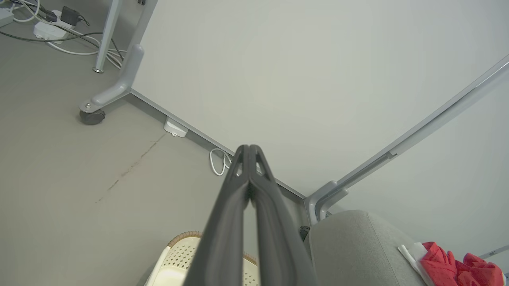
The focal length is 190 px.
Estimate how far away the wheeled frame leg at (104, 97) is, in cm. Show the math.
Actual size ≈ 28.4 cm
Opposite edges: (83, 121), (142, 56)
Size in pixels = √((142 − 83)² + (121 − 56)²) = 88 px
Distance from the camera = focal length × actual size ÷ size in pixels = 190 × 28.4 ÷ 88 = 61.3 cm
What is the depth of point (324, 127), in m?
0.75
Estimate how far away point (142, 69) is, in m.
0.68
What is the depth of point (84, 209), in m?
0.45
